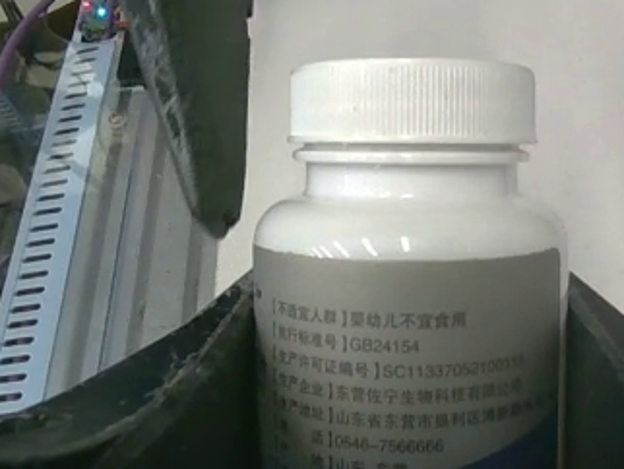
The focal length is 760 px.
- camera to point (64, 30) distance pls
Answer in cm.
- Depth: 60.2 cm.
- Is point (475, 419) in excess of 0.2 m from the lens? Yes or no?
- No.
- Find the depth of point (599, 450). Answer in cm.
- The depth is 10.0 cm.
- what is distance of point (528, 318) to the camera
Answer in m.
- Somewhere near 0.102 m.
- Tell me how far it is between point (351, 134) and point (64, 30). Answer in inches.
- I get 21.9 in.
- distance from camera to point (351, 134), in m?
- 0.102 m.
